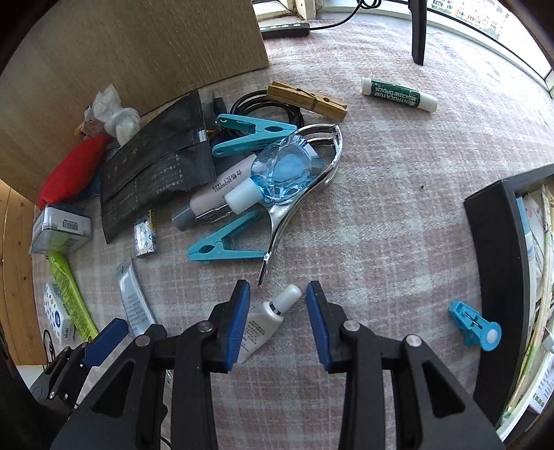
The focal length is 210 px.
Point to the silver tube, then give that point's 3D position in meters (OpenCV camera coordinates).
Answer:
(133, 301), at (-0.123, 0.060, 0.144)

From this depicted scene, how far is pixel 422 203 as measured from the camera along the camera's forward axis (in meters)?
0.122

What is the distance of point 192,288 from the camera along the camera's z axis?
13.9 centimetres

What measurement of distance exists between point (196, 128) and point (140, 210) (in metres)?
0.072

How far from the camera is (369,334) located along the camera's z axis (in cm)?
6.8

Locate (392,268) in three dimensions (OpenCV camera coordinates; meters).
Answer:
(0.073, 0.024, 0.119)

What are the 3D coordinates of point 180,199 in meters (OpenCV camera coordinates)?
(-0.075, -0.024, 0.150)

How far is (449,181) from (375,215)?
74 mm

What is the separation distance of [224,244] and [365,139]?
0.403 feet

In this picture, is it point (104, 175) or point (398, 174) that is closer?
point (398, 174)

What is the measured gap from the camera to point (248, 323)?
122 mm

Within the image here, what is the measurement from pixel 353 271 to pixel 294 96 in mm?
124

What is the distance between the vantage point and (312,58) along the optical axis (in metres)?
0.157

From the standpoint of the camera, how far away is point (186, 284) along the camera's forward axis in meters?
0.140

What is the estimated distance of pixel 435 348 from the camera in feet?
0.339

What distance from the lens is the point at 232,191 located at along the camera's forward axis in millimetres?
106

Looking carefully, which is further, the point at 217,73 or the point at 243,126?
the point at 217,73

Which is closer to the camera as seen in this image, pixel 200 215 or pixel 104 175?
pixel 200 215
